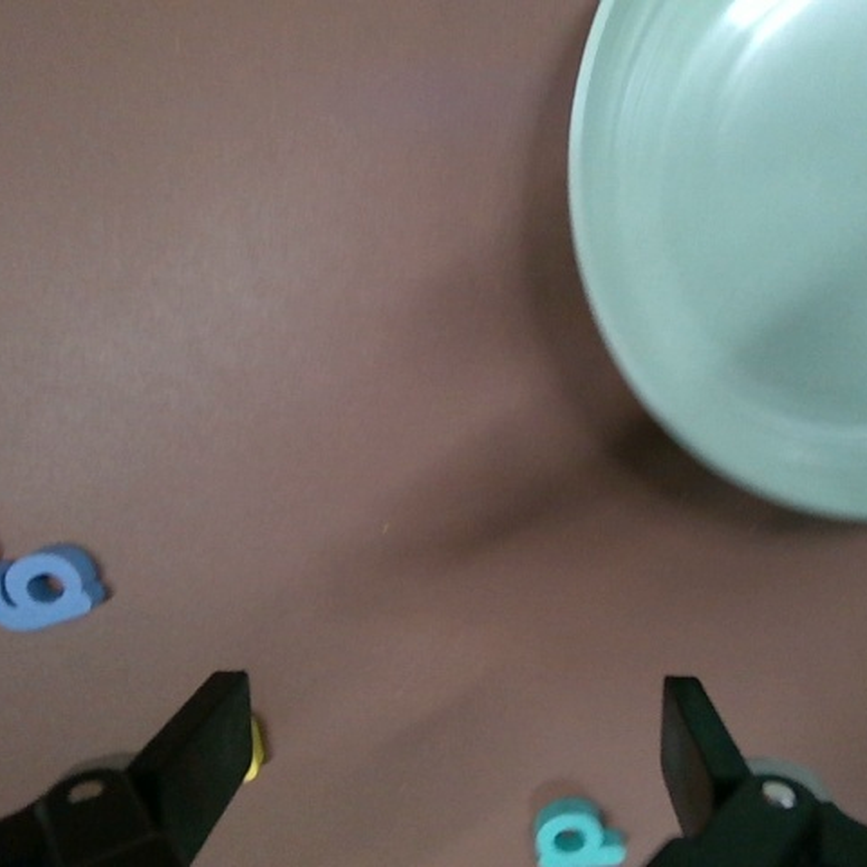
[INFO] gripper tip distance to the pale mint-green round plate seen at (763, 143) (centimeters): 17.2
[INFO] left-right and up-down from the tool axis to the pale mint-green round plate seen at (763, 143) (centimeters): right by 8.5, then up by 14.0
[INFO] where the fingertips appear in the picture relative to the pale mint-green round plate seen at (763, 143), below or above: below
